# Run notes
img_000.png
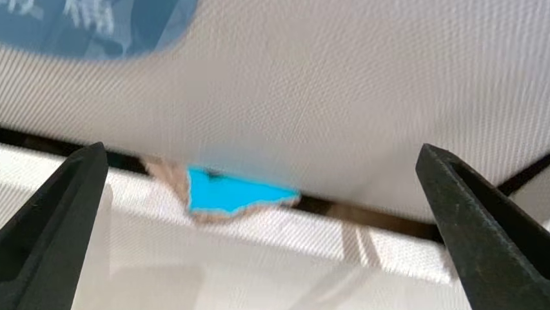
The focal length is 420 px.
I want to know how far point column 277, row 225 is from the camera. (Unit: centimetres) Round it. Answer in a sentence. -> In this image, the depth of point column 277, row 225 is roughly 17cm.
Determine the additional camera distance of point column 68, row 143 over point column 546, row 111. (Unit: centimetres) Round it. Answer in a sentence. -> The distance from the camera to point column 68, row 143 exceeds that to point column 546, row 111 by 3cm.
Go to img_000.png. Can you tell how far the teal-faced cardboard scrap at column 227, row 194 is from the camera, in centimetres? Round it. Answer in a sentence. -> The z-distance from the camera to the teal-faced cardboard scrap at column 227, row 194 is 16cm.
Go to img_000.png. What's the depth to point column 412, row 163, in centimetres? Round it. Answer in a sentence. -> Judging by eye, point column 412, row 163 is 14cm from the camera.
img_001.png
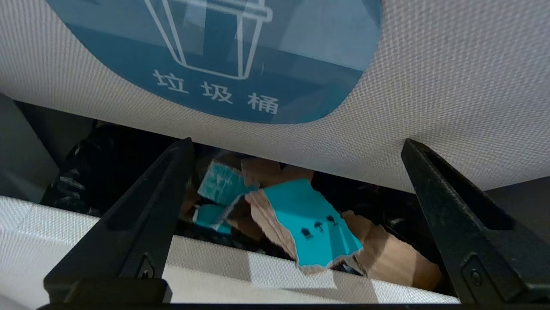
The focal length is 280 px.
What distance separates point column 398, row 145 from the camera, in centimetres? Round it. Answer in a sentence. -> In camera coordinates, point column 398, row 145 has a depth of 13cm.
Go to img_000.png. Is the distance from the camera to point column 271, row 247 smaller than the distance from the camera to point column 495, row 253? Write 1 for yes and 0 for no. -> 0
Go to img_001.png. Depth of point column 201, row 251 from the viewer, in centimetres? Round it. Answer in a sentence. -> The estimated depth of point column 201, row 251 from the camera is 16cm.
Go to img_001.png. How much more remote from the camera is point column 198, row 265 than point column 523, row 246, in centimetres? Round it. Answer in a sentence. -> The difference in camera distance, point column 198, row 265 minus point column 523, row 246, is 9cm.
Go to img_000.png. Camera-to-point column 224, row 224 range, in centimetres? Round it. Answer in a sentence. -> The estimated depth of point column 224, row 224 from the camera is 16cm.
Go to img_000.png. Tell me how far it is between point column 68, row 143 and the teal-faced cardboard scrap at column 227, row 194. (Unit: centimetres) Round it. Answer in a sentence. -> distance from point column 68, row 143 to the teal-faced cardboard scrap at column 227, row 194 is roughly 6cm
